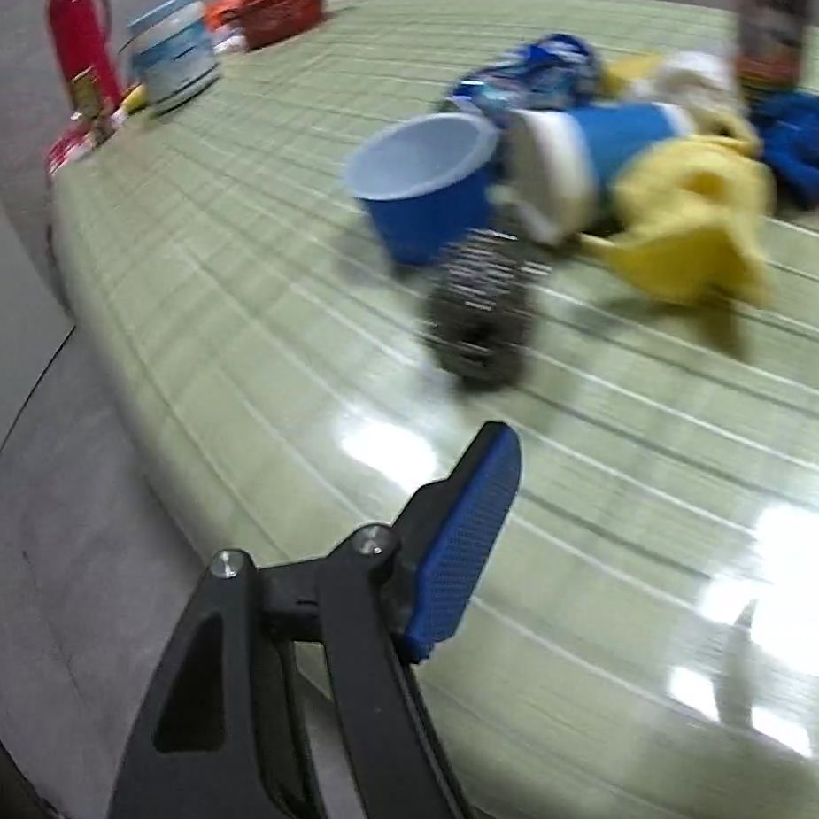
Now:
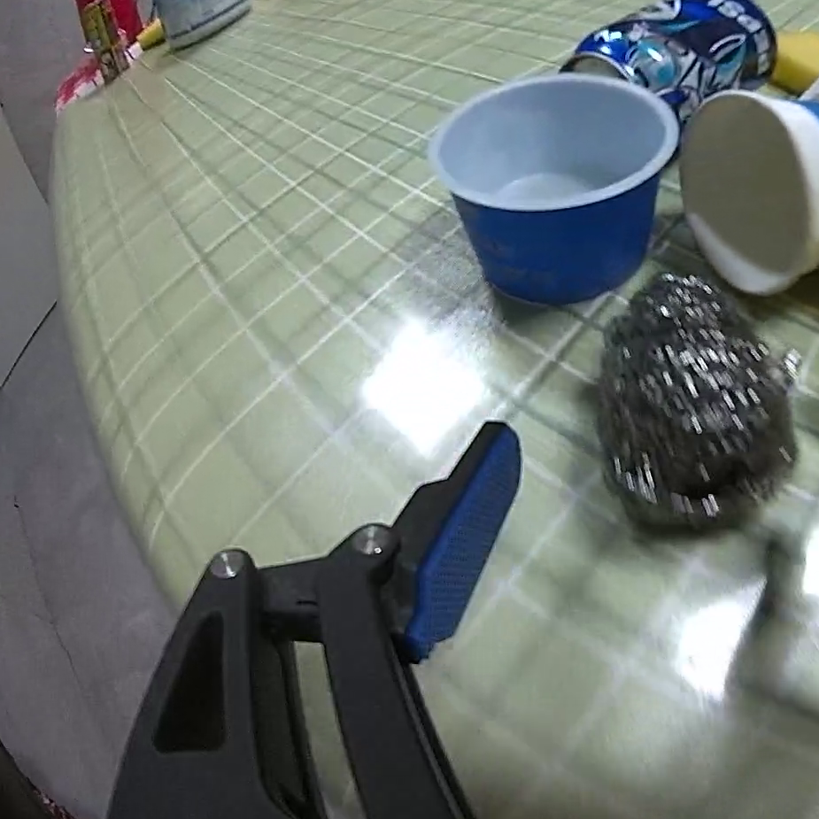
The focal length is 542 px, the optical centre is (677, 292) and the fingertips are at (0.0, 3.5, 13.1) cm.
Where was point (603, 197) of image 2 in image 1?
[439, 187]
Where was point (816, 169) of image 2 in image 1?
[565, 151]
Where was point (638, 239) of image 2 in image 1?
[472, 216]
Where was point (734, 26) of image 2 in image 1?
[561, 62]
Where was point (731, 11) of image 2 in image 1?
[562, 51]
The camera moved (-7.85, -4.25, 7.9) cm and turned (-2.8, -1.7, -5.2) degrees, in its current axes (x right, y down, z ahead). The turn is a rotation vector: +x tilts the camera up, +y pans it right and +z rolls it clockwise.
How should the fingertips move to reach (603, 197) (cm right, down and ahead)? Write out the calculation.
In image 1: (439, 187)
Lens distortion: too large to triangulate
Depth ≈ 15.1 cm
Right of the camera = (x − centre x) × depth ÷ focal length = (603 − 677) × 15.1 ÷ 542 = -2.1 cm
Down from the camera = (y − centre y) × depth ÷ focal length = (197 − 292) × 15.1 ÷ 542 = -2.6 cm
Offset = (right, down, depth) − fingertips = (-2.1, -2.6, 15.1) − (0.0, 3.5, 13.1) = (-2.1, -6.1, 2.0) cm
Between the fingers? no
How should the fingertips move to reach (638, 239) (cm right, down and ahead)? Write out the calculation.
In image 1: (472, 216)
Lens distortion: too large to triangulate
Depth ≈ 18.3 cm
Right of the camera = (x − centre x) × depth ÷ focal length = (638 − 677) × 18.3 ÷ 542 = -1.3 cm
Down from the camera = (y − centre y) × depth ÷ focal length = (239 − 292) × 18.3 ÷ 542 = -1.8 cm
Offset = (right, down, depth) − fingertips = (-1.3, -1.8, 18.3) − (0.0, 3.5, 13.1) = (-1.3, -5.3, 5.2) cm
Between the fingers? no
